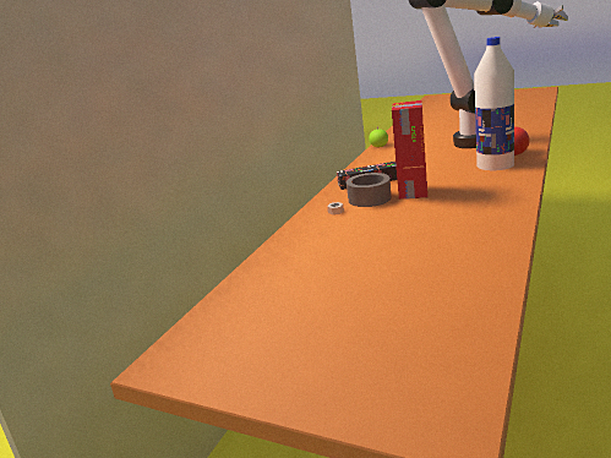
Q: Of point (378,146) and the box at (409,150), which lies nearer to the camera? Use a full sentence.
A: Between point (378,146) and the box at (409,150), the one that comes first in depth is the box at (409,150).
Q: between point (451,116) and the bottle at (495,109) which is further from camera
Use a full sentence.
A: For point (451,116) versus the bottle at (495,109), the deeper object is point (451,116).
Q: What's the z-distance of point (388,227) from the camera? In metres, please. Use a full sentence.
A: The z-distance from the camera to point (388,227) is 1.11 m.
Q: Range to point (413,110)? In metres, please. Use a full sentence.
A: The z-distance from the camera to point (413,110) is 1.16 m.
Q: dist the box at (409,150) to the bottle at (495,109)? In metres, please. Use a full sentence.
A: The box at (409,150) and the bottle at (495,109) are 0.25 m apart.
